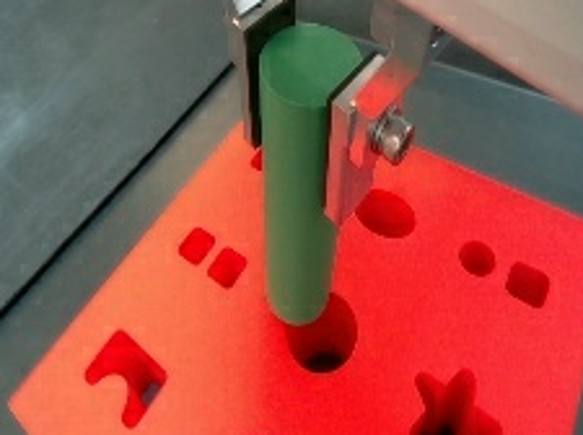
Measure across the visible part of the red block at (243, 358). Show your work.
Actual size ≈ 25.1 cm
Edges: (61, 341), (580, 391)
Apparent size = √((580 - 61)² + (391 - 341)²) = 521 px
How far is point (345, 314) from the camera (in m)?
0.21
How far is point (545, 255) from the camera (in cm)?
20.5
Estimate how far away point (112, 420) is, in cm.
19.1
